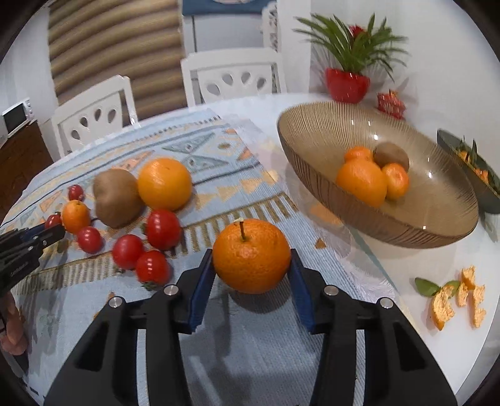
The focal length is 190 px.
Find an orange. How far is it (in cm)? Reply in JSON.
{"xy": [251, 255], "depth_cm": 9.7}
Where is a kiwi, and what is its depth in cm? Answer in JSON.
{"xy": [392, 155], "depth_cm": 20.3}
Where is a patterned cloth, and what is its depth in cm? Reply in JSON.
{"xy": [266, 337], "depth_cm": 10.4}
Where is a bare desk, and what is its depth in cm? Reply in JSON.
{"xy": [406, 259], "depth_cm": 14.6}
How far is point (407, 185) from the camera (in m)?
0.179
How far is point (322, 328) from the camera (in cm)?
6.2
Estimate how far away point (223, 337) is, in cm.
10.5
